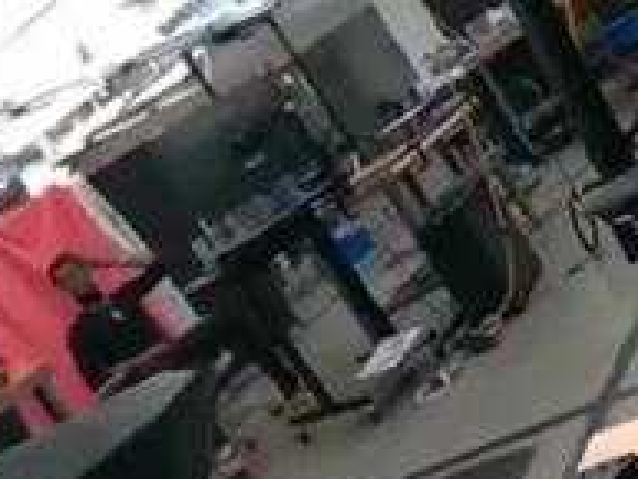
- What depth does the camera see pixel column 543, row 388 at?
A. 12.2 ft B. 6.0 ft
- A.
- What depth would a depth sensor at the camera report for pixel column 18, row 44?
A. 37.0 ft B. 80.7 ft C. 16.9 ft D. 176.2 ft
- C.
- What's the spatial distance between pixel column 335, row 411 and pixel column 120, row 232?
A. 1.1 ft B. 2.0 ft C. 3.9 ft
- C.
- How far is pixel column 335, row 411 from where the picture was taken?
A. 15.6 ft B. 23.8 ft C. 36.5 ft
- A.
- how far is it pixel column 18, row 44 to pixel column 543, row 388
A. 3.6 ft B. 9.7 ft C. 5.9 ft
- B.
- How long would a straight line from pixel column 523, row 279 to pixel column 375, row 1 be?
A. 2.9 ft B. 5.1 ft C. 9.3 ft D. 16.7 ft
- B.
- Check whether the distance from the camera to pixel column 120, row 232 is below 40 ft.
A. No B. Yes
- B.
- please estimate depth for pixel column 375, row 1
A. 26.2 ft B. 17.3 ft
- B.
